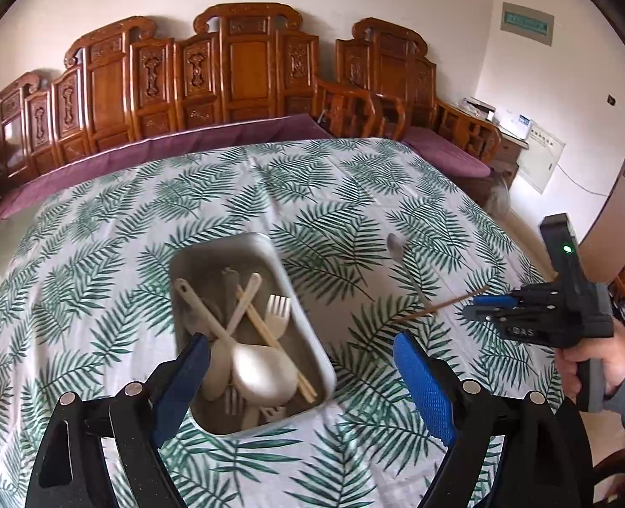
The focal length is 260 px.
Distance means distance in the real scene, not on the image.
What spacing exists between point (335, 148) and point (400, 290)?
460 mm

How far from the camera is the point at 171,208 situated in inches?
16.23

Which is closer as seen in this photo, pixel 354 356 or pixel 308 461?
pixel 308 461

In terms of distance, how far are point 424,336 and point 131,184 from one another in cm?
62.0

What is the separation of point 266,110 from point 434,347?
1.231 m

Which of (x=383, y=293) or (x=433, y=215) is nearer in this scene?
(x=383, y=293)

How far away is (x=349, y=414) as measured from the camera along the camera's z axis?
0.217 m

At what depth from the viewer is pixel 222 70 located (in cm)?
94.0

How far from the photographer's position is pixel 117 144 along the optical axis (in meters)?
0.919

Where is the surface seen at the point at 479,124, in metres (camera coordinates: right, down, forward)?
(0.914, -0.714, 1.083)

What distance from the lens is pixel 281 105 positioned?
1131 millimetres

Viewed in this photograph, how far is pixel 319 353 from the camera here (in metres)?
0.217

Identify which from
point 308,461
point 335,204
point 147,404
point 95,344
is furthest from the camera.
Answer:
point 335,204

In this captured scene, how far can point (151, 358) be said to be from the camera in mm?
227

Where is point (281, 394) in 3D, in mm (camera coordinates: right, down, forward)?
(-26, 120, 199)

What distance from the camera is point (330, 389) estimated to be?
0.199 meters

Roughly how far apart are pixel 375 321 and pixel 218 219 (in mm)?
284

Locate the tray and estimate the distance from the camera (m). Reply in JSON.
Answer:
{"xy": [218, 247], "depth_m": 0.295}
